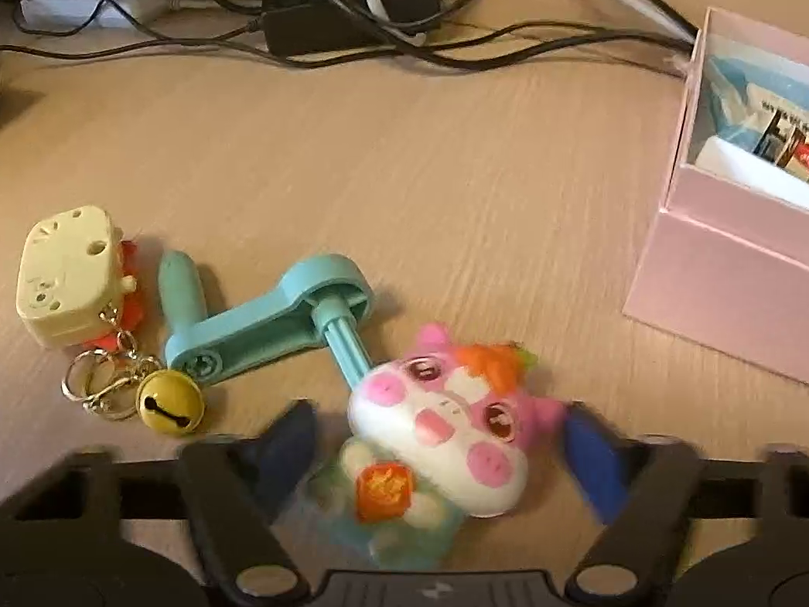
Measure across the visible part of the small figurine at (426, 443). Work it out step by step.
True size ≈ 4.3 cm
Edges: (350, 403), (521, 494)
Size in the image = √((521 - 350)² + (494 - 403)²) = 194 px
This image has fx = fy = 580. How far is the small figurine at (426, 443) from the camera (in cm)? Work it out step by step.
Distance = focal length · true size / size in the image = 580 · 4.3 / 194 = 12.9 cm
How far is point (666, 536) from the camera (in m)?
0.062
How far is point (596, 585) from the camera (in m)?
0.054
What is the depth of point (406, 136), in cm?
27.6
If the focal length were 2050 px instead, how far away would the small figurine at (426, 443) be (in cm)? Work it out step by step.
Distance = focal length · true size / size in the image = 2050 · 4.3 / 194 = 45.4 cm
